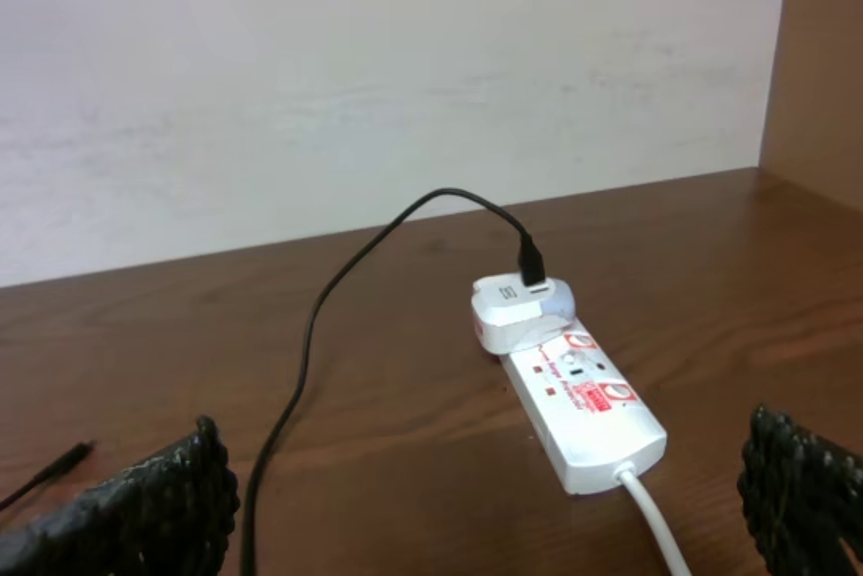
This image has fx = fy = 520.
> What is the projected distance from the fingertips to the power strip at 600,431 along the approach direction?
around 0.155 metres
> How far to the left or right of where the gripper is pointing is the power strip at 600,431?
0.067 metres right
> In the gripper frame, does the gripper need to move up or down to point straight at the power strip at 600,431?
down
